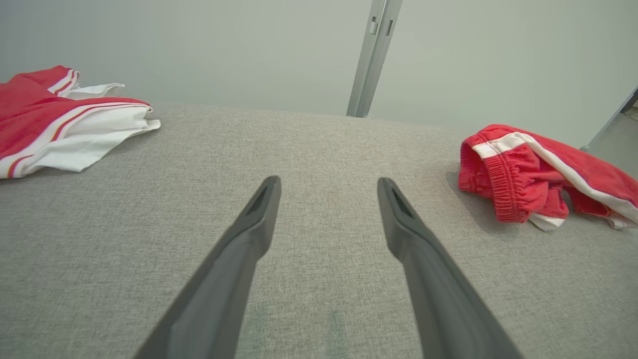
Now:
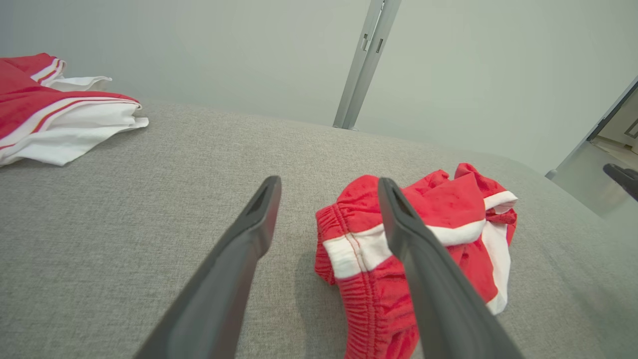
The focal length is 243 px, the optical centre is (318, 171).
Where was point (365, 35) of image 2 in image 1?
[373, 18]
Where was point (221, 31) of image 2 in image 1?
[227, 28]
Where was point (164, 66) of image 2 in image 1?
[175, 69]
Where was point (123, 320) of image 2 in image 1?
[141, 319]
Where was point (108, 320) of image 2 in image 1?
[127, 320]
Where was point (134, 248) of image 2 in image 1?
[150, 248]
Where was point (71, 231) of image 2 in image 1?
[90, 234]
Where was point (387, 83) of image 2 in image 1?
[400, 66]
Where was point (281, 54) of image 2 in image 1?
[289, 46]
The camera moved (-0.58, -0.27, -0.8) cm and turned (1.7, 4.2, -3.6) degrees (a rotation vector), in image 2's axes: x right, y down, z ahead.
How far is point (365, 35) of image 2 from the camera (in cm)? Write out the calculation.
In image 1: (373, 18)
Lens distortion: small
Corrected for the turn = (373, 18) rotated by (-1.7, -4.2, 3.6) degrees = (363, 33)
Shift in x = 363 - 365 = -2 px, too small to triangulate
Estimated depth ≈ 60.7 cm
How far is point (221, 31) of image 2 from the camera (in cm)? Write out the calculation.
In image 1: (227, 28)
Lens distortion: small
Corrected for the turn = (227, 28) rotated by (-1.7, -4.2, 3.6) degrees = (217, 28)
Shift in x = 217 - 221 = -4 px, too small to triangulate
Estimated depth ≈ 54.9 cm
